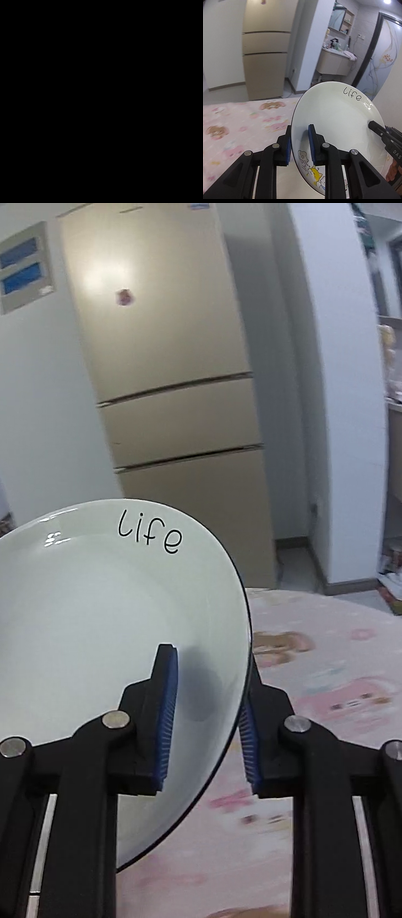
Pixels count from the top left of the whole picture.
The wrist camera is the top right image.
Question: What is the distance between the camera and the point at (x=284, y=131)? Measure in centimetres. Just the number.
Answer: 27.9

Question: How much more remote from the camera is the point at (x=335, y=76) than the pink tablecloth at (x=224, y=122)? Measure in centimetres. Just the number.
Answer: 202.7

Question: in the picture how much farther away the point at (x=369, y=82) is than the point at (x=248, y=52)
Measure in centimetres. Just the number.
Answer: 73.0

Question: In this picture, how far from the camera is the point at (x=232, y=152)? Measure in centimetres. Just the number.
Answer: 17.8

